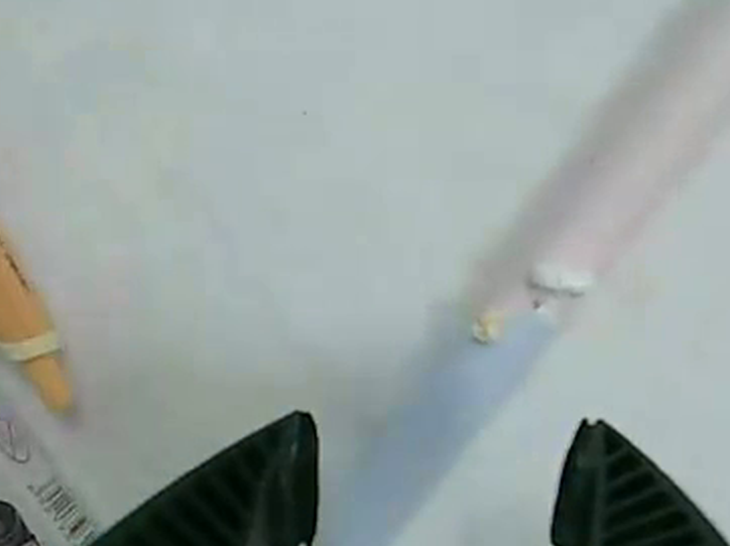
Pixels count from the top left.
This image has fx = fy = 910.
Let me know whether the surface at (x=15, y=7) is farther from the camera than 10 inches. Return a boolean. False
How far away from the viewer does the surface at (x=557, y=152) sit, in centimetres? 16.7 centimetres
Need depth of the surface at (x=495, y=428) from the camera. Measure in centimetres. 17.1 centimetres
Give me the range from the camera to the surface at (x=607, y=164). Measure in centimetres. 16.4 centimetres
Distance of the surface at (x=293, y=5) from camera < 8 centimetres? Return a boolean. False
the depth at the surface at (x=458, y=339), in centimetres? 17.0 centimetres
